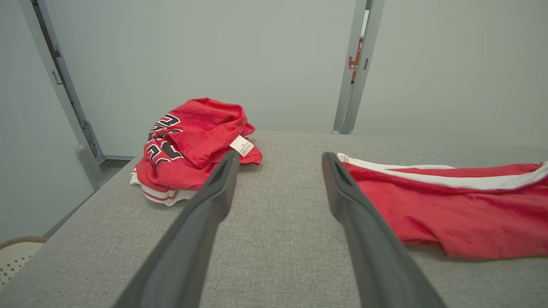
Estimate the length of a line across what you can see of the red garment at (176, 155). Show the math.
True size: about 18.9 cm
Edges: (143, 191), (227, 104)
Apparent size = sqrt((227 - 143)^2 + (191 - 104)^2) = 121 px
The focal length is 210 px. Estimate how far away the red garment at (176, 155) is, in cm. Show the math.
Depth = focal length * true size / apparent size = 210 * 18.9 / 121 = 32.8 cm
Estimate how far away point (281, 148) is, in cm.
39.7
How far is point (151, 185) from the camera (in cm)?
24.9
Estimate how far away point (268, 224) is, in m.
0.245
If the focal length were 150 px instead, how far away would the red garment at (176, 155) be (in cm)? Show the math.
Depth = focal length * true size / apparent size = 150 * 18.9 / 121 = 23.4 cm
